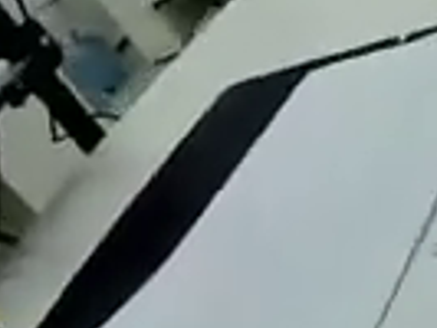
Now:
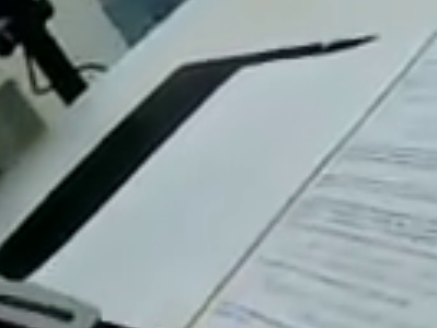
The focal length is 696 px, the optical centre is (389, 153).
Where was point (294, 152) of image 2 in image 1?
[432, 121]
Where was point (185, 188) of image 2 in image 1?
[308, 179]
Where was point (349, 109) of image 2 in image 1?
out of view
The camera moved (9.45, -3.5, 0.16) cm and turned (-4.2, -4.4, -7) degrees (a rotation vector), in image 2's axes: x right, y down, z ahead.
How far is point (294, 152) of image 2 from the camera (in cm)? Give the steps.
Same point in image 1: (432, 121)
Lens distortion: small
With the camera's turn undone = (432, 121) rotated by (4.2, 4.4, 7) degrees = (493, 78)
Shift in x = 493 - 294 = 199 px
Pixels from centre = 493 - 389 = 104 px
Depth = (focal length * move right - pixels from centre * move ahead) / shift = (696 * 9.45 - 104 * 0.16) / 199 = (6577.2 - 16.64) / 199 = 6560.56 / 199 = 33.0 cm
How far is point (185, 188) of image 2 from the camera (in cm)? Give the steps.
Same point in image 1: (308, 179)
Lens distortion: too large to triangulate
Depth by eye: about 36.0 cm
